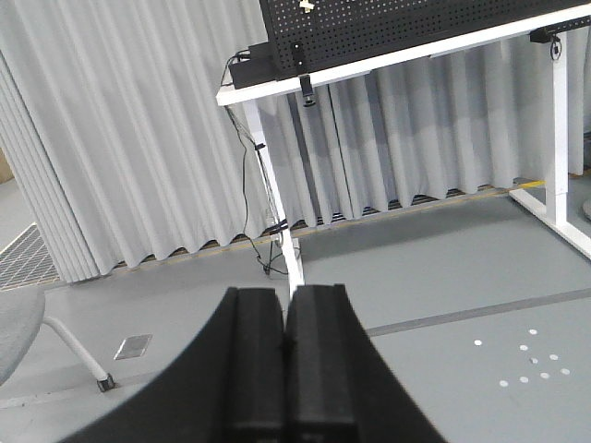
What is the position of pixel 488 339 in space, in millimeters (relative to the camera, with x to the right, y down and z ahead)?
(602, 405, 1350)

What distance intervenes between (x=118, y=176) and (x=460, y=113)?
1595 mm

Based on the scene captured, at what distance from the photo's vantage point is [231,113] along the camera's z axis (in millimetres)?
1941

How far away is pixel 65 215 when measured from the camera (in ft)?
7.131

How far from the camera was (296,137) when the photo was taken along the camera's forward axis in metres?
2.054

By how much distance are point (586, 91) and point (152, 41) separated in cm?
196.4

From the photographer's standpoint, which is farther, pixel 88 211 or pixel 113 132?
pixel 88 211

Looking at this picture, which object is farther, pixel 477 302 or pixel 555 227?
pixel 555 227

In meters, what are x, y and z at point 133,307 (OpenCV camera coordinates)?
(-0.648, 0.457, 1.969)

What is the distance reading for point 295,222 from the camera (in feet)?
7.420

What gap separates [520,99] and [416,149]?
1.603ft

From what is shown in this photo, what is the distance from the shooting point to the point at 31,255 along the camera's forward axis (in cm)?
273.8

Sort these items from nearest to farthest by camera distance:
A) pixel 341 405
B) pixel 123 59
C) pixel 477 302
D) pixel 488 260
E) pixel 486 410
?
pixel 341 405 < pixel 486 410 < pixel 477 302 < pixel 488 260 < pixel 123 59

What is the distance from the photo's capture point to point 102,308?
202.0 centimetres

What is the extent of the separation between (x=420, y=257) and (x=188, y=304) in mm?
963

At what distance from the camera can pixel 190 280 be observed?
207.5cm

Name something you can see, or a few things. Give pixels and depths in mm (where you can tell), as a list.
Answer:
- yellowish switch (306, 5)
- chair leg (79, 351): 1439 mm

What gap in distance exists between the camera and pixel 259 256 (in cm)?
212.4
